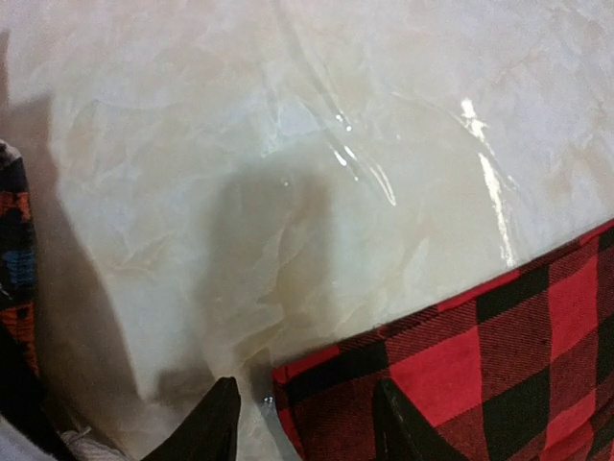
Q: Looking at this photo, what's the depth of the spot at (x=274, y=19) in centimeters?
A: About 10.4 cm.
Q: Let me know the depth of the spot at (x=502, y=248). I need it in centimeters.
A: It's roughly 11.3 cm from the lens.
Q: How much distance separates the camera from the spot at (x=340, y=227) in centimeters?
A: It's 10.8 cm away.
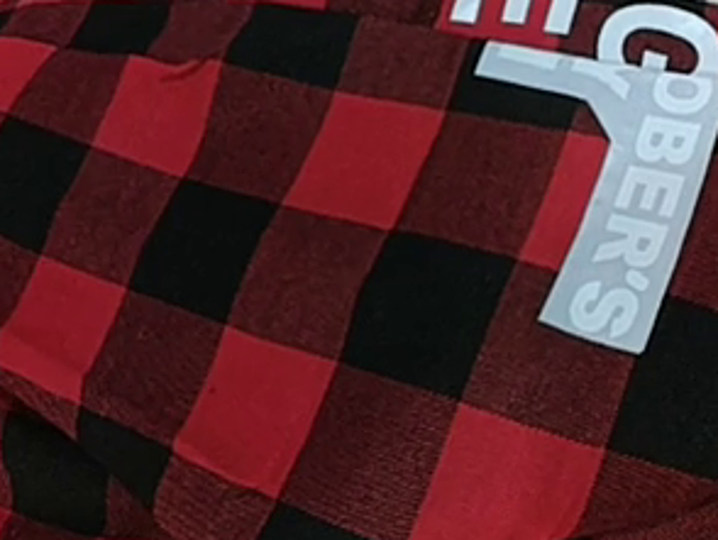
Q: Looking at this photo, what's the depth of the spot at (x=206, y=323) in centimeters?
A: About 23.6 cm.
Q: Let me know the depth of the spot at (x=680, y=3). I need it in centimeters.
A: It's roughly 21.3 cm from the lens.
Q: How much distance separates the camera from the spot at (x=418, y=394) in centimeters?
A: It's 20.1 cm away.
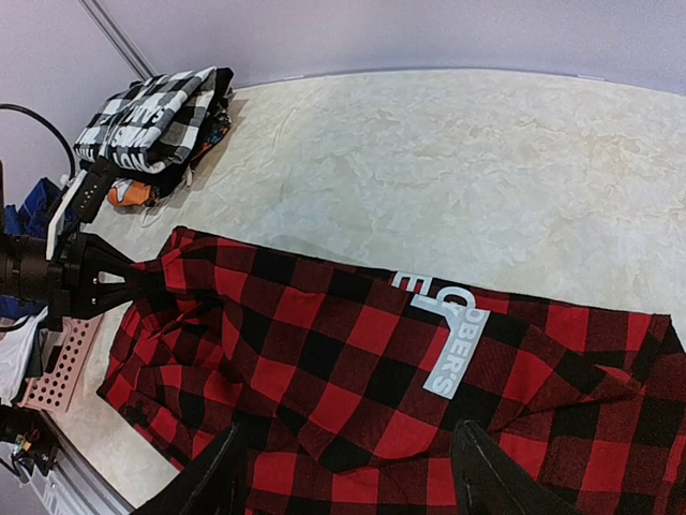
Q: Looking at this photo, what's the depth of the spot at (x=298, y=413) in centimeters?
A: About 29.7 cm.
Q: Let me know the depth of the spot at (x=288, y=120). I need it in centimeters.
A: It's roughly 54.9 cm from the lens.
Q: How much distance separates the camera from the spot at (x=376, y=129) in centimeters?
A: It's 47.2 cm away.
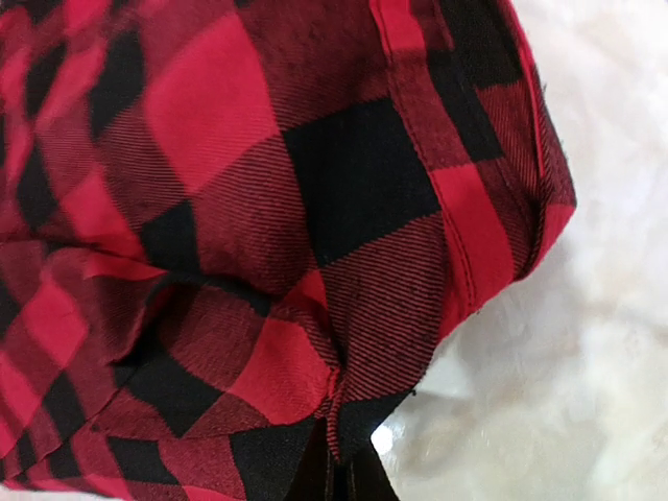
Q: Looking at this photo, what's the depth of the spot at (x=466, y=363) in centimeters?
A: About 11.5 cm.
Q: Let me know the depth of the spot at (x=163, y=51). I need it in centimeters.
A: It's roughly 9.4 cm from the lens.
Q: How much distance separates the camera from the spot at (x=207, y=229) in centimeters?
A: It's 10.4 cm away.
